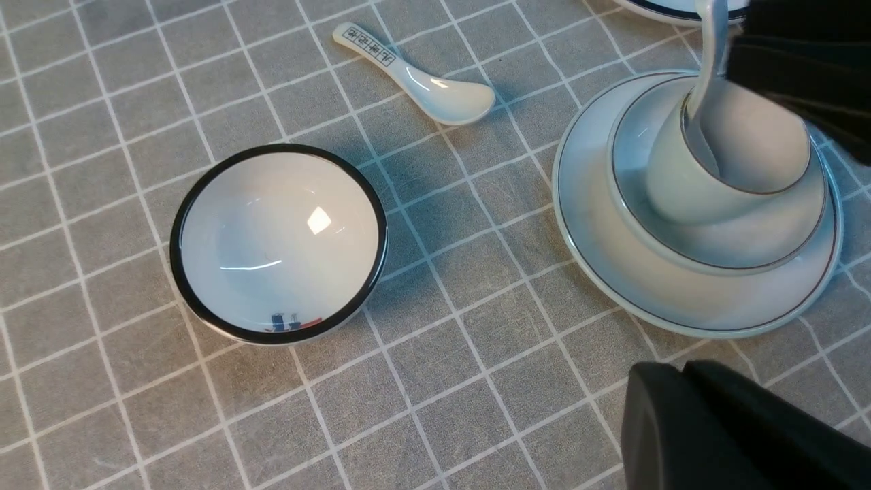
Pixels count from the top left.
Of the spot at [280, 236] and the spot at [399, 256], the spot at [399, 256] is lower.
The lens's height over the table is 0.36 m.
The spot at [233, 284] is 0.04 m above the table.
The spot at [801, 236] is 0.05 m above the table.
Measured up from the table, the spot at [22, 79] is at 0.00 m.
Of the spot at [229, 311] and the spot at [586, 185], the spot at [229, 311] is higher.
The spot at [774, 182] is 0.08 m above the table.
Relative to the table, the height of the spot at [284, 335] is 0.05 m.
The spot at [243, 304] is 0.04 m above the table.
